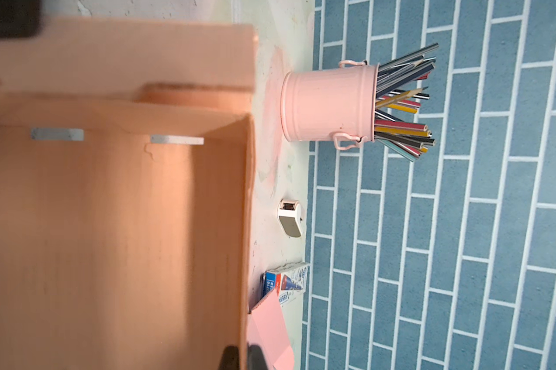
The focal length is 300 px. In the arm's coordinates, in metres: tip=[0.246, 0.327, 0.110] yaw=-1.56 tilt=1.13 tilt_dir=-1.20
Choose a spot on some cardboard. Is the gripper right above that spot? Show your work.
Cardboard: pixel (29, 275)
Spot straight below the gripper: (43, 292)
Gap right in the image ≈ -0.012 m
Gap up in the image ≈ 0.015 m
Image right, in the arm's axes = (cos(yaw), sin(yaw)) = (cos(-1.56), sin(-1.56)) = (0.011, -1.000)
Image up, in the arm's axes = (-sin(yaw), cos(yaw)) = (1.000, 0.011)
Move = gap right · image right + gap up · image up = -0.012 · (0.011, -1.000) + 0.015 · (1.000, 0.011) = (0.015, 0.012) m
Target = tip + move = (0.246, 0.327) + (0.015, 0.012) = (0.261, 0.339) m
Length of the move = √(0.015² + 0.012²) = 0.019 m
Lined up (within 0.02 m)? 0.019 < 0.02, so yes
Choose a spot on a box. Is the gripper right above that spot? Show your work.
Box: pixel (288, 276)
Spot straight below the gripper: (43, 292)
Gap right in the image ≈ 0.330 m
Gap up in the image ≈ -0.115 m, after correcting for the viewing angle (in raw pixels, the point is above the landing spot)
Image right, in the arm's axes = (cos(yaw), sin(yaw)) = (cos(-1.56), sin(-1.56)) = (0.011, -1.000)
Image up, in the arm's axes = (-sin(yaw), cos(yaw)) = (1.000, 0.011)
Move = gap right · image right + gap up · image up = 0.330 · (0.011, -1.000) + (-0.115) · (1.000, 0.011) = (-0.111, -0.331) m
Target = tip + move = (0.246, 0.327) + (-0.111, -0.331) = (0.135, -0.004) m
Length of the move = √((-0.111)² + (-0.331)²) = 0.349 m
Lined up (within 0.02 m)? 0.349 ≥ 0.02, so no
